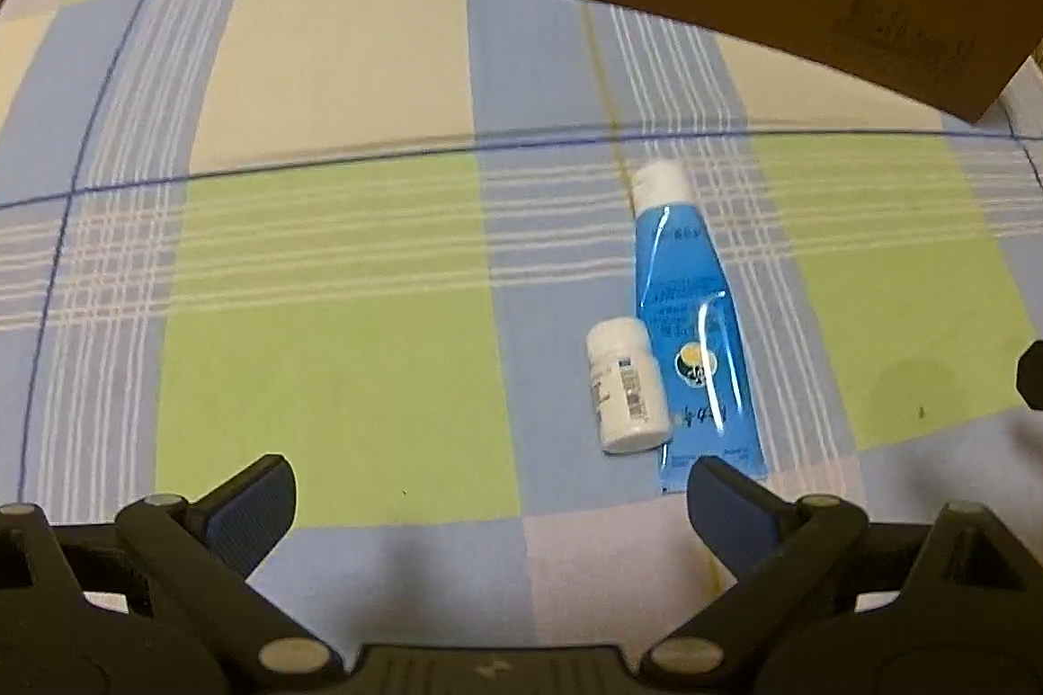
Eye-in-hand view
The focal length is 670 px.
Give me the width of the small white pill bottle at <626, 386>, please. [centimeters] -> About 2.7 centimeters.
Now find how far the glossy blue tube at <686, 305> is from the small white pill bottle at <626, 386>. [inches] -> Just about 2.1 inches.
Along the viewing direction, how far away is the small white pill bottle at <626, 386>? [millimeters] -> Estimated at 242 millimeters.
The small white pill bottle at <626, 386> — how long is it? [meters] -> Maybe 0.052 meters.
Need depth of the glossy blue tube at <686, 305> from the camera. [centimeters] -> The depth is 27.3 centimeters.
